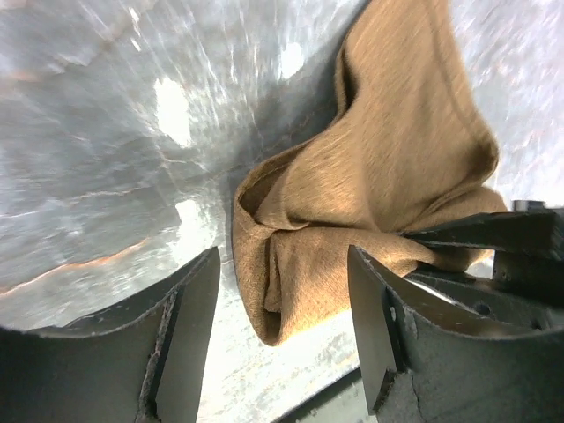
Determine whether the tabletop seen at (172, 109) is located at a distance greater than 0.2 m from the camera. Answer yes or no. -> No.
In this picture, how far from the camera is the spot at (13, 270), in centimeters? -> I'd say 12.9 cm.
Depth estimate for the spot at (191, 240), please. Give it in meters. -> 0.169 m from the camera.
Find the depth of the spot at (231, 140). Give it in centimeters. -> Approximately 16.2 cm.
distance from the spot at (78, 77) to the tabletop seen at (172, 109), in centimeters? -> That's roughly 3.4 cm.
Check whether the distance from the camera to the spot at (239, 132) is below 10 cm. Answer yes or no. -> No.
